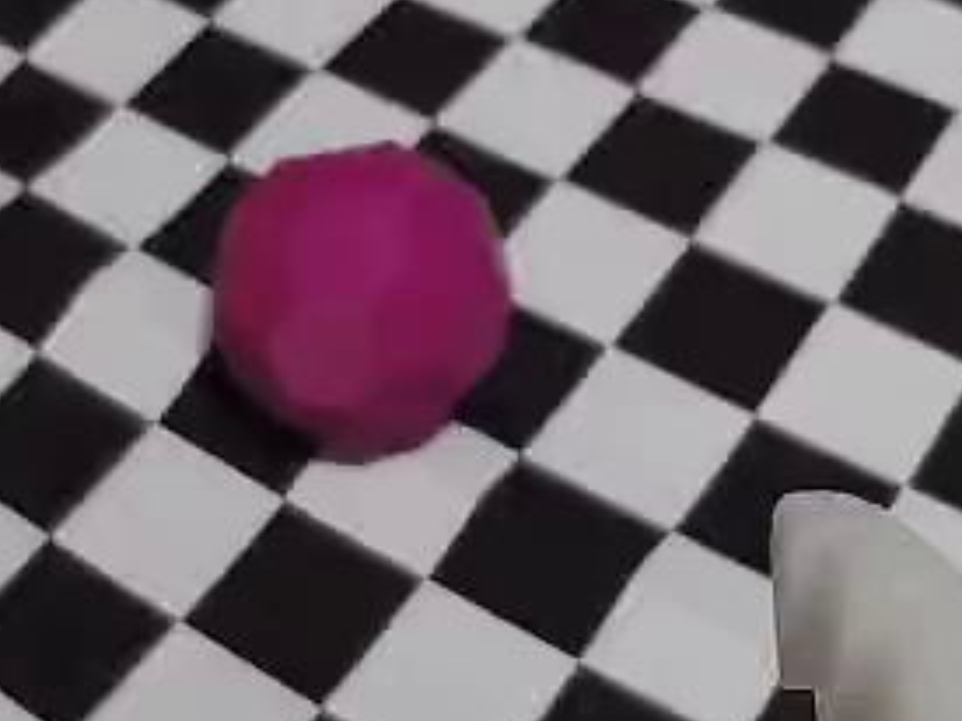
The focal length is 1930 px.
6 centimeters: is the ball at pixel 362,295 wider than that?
nope

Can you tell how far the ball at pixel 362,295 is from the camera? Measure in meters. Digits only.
0.203

